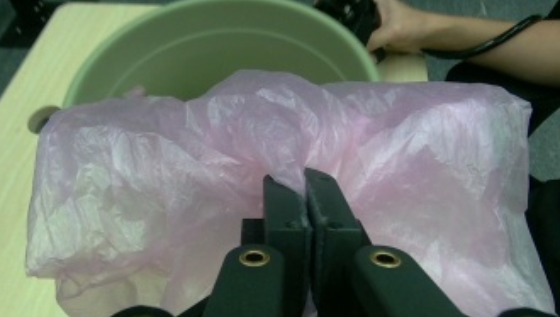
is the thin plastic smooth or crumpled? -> crumpled
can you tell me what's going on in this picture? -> a black gripper is pinching a crinkly pink plastic bag in front of a green bin on a light wooden table, with someone's arm in the background.
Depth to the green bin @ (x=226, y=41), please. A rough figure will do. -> About 33 cm.
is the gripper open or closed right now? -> closed on the plastic
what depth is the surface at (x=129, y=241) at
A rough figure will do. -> About 13 cm.
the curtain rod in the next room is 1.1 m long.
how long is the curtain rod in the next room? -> 1.1 m
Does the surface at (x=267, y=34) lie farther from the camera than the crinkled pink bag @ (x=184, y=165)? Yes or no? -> Yes.
